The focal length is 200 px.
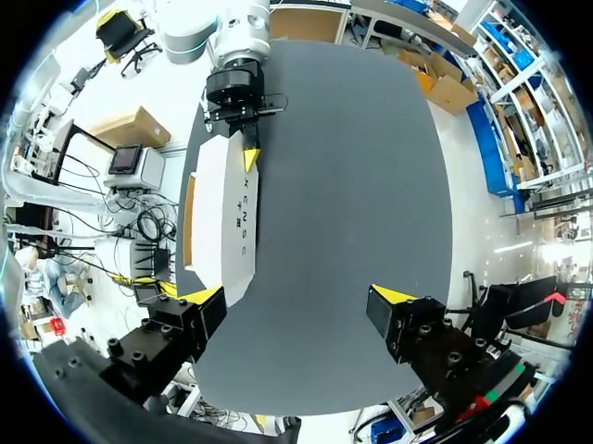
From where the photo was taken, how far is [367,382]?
366 millimetres

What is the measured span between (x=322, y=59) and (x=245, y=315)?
29.02 inches

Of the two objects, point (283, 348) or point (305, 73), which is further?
point (305, 73)

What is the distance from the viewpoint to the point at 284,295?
381mm

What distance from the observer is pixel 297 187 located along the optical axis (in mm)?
404

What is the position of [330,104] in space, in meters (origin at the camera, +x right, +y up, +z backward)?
(0.082, 0.303, -0.430)

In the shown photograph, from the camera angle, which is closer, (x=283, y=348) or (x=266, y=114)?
(x=266, y=114)

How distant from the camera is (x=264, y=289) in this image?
14.96 inches

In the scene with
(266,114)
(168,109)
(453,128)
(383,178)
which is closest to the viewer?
(266,114)

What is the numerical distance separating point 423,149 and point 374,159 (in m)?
0.178

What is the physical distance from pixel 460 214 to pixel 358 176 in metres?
1.480

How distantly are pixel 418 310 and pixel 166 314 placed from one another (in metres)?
0.107

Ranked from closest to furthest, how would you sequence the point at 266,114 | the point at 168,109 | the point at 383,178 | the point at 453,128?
1. the point at 266,114
2. the point at 383,178
3. the point at 168,109
4. the point at 453,128

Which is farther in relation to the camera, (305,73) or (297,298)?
(305,73)

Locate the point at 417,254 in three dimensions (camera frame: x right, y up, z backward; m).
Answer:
(0.288, -0.079, -0.405)

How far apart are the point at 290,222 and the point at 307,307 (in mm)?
182

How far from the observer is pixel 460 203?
124.2cm

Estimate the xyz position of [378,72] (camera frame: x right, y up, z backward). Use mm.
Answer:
(261, 489, -457)

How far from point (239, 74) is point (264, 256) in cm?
32.6

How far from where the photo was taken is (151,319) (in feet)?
0.199

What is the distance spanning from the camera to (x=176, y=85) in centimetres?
121.1

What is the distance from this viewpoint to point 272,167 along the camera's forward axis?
40.5 cm

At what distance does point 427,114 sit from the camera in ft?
1.483
